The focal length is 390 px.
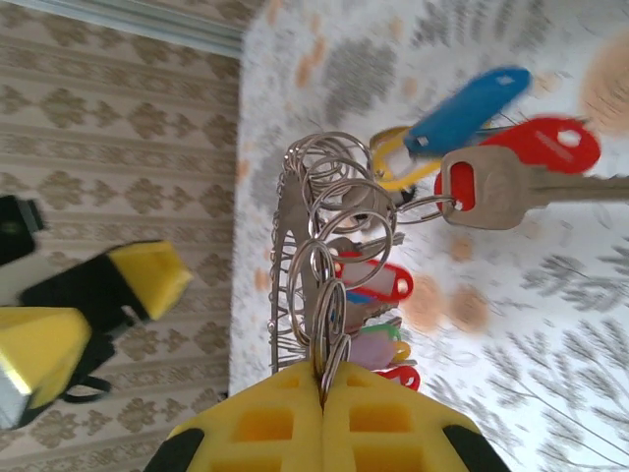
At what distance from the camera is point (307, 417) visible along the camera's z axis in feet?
0.217

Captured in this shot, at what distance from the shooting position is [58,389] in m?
0.200

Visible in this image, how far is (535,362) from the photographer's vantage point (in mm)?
199

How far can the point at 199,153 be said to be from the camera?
767 millimetres

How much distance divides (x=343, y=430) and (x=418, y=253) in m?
0.230

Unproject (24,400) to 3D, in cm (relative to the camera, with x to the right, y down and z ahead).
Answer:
(-13.8, 7.8, 17.9)

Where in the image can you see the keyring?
[294, 287]

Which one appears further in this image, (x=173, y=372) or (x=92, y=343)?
(x=173, y=372)

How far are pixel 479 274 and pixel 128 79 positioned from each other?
72.0 cm

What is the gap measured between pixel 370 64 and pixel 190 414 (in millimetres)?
747

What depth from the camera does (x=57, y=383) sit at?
0.194 meters

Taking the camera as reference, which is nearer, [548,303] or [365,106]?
[548,303]

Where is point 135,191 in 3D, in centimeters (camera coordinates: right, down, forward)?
(-34.2, -8.3, 71.8)

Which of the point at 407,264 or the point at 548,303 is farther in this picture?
the point at 407,264

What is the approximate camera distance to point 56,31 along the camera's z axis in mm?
649

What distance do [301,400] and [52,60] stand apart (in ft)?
2.633

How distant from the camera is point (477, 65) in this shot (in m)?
0.237

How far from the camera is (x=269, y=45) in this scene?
0.577m
